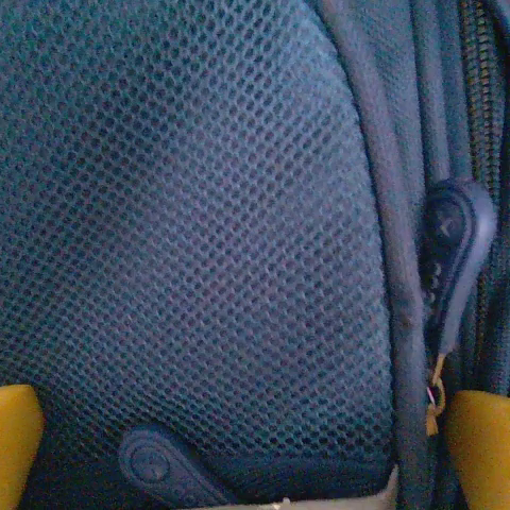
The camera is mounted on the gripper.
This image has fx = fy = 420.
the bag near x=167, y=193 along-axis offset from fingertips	5 mm
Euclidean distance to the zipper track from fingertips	90 mm
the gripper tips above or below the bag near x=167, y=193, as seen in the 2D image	below
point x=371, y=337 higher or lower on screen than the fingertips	higher
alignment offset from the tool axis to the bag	left by 14 mm; up by 49 mm
